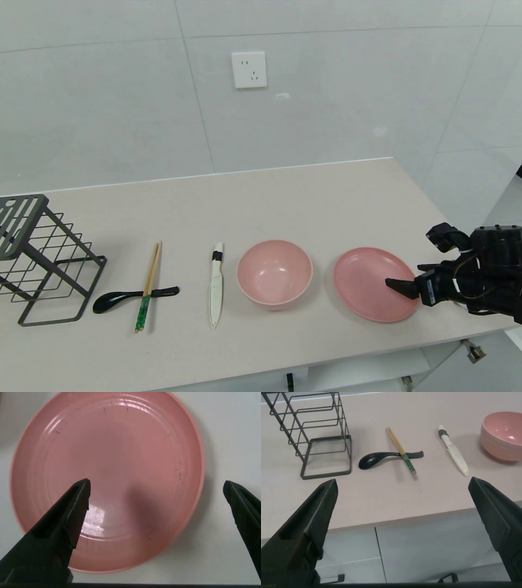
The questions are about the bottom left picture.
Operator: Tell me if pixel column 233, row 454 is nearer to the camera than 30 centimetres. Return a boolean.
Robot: True
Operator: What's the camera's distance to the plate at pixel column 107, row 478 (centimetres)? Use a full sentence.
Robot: The plate at pixel column 107, row 478 has a depth from the camera of 18.9 centimetres.
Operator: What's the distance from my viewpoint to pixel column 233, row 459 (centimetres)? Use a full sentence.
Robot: The estimated depth of pixel column 233, row 459 from the camera is 16.7 centimetres.
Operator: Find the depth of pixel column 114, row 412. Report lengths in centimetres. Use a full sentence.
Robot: The range from the camera to pixel column 114, row 412 is 18.5 centimetres.
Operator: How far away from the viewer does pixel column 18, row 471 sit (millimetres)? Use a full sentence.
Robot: Pixel column 18, row 471 has a depth from the camera of 184 millimetres.
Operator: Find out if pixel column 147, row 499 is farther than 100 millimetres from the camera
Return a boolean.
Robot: True
